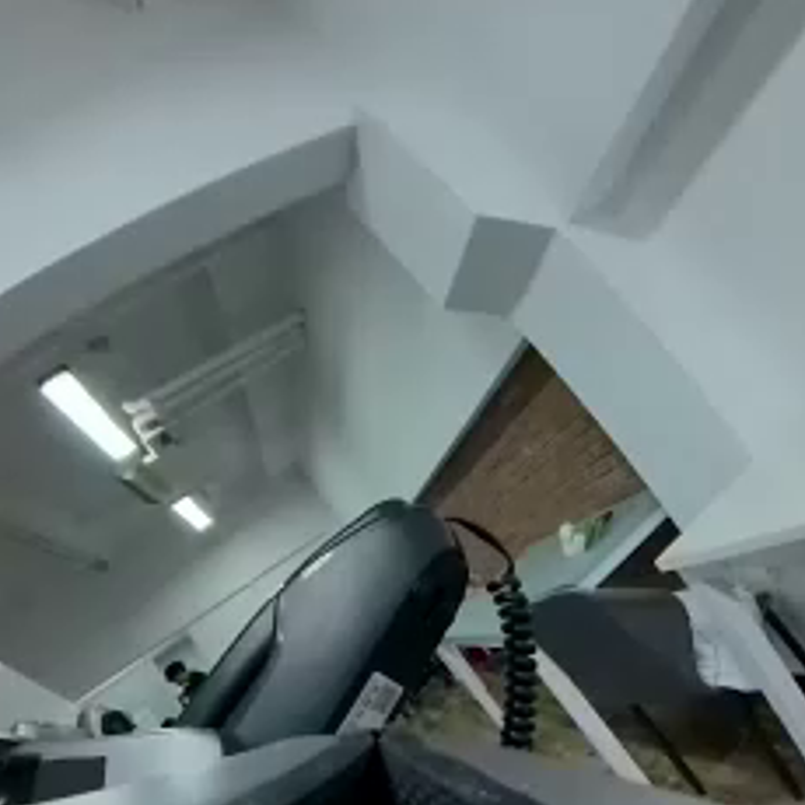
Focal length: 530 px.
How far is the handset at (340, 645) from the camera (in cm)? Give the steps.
True size ≈ 5.3 cm
Endpoints: (281, 593), (397, 694)
Size in the image = √((397 − 281)² + (694 − 593)²) = 154 px
Distance from the camera = focal length × true size / size in the image = 530 × 5.3 / 154 = 18.2 cm
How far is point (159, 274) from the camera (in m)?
2.699
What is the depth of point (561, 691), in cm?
130.5
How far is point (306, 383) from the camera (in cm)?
431.3
